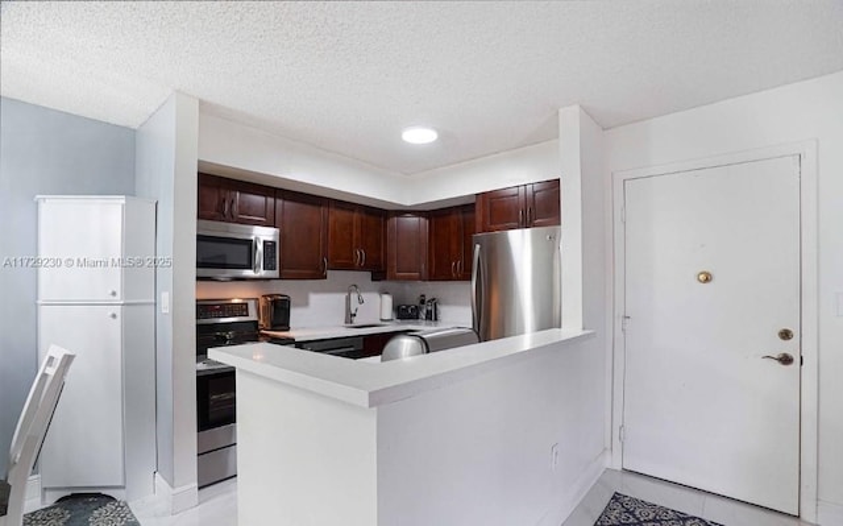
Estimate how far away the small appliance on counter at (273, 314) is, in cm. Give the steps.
Opposite edges: (275, 293), (275, 331)
Actual size: about 28.1 cm
Size in the image = 331 - 293 = 38 px
Focal length: about 410 px
Depth = focal length * actual size / size in the image = 410 * 28.1 / 38 = 303.2 cm
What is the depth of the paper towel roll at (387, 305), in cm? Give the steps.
Opposite edges: (386, 292), (386, 321)
Actual size: about 28.1 cm
Size in the image = 321 - 292 = 29 px
Depth = focal length * actual size / size in the image = 410 * 28.1 / 29 = 397.3 cm
